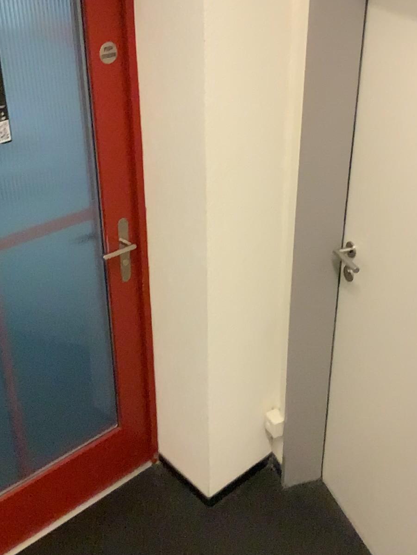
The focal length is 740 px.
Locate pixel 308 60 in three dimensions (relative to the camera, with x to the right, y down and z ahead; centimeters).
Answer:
(27, -59, 198)

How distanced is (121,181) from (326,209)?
64 centimetres

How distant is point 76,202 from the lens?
2.22 metres

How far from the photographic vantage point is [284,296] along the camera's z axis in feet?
8.06

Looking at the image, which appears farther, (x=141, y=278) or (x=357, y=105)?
(x=141, y=278)

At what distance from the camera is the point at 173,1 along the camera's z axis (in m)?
1.88

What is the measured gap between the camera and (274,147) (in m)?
2.20

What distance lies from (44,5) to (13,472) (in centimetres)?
152

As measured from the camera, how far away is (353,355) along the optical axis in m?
2.38

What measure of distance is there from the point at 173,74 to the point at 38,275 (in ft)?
2.39

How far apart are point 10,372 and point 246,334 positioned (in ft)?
2.54

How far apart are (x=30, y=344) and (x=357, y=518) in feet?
4.14

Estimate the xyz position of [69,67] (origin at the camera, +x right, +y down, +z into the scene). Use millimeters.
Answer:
(-389, -588, 2048)

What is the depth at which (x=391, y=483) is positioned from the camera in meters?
2.27

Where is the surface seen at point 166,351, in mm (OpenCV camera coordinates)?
(-142, 250, 2502)

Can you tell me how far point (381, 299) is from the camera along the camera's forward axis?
215 centimetres

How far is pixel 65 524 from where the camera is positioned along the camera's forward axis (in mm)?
2636

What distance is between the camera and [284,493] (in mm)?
2749

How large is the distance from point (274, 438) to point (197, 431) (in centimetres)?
38
